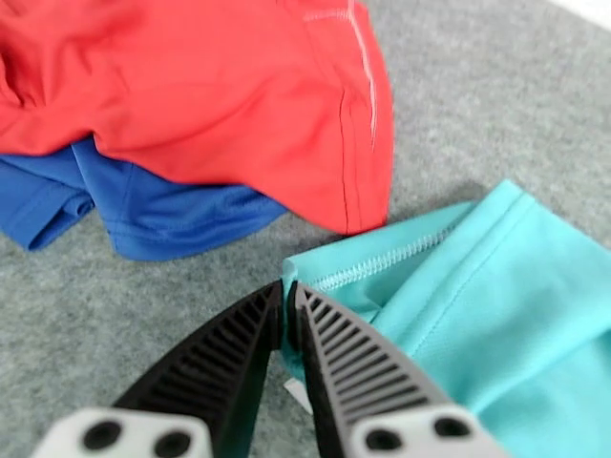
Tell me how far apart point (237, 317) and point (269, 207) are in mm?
96

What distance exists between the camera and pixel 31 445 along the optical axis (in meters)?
0.150

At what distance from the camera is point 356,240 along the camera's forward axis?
7.21 inches

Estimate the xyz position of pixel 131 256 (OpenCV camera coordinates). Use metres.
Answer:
(-0.071, 0.013, 0.185)

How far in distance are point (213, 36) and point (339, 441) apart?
0.664 feet

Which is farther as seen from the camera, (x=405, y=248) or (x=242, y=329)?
(x=405, y=248)

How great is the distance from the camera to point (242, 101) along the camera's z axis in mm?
212

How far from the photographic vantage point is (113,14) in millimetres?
207

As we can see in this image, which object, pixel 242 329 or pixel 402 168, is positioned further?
pixel 402 168

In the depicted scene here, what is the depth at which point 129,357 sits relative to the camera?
173 millimetres

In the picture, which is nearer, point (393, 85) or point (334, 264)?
point (334, 264)

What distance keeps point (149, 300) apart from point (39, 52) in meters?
0.123

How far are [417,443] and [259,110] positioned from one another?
17.3cm

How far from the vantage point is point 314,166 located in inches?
8.11

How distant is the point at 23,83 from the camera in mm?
201

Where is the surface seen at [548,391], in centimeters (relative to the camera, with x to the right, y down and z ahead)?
(9.0, 6.0, 15.6)

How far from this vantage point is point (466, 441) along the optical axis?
0.232 feet

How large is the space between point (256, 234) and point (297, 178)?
0.033 m

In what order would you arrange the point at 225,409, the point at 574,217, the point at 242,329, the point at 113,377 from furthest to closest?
the point at 574,217, the point at 113,377, the point at 242,329, the point at 225,409

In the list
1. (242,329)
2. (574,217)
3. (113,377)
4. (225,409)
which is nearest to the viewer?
(225,409)

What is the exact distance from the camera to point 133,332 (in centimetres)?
17.9

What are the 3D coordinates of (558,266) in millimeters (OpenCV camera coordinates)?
(107, 17, 179)

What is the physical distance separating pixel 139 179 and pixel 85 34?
0.074 m
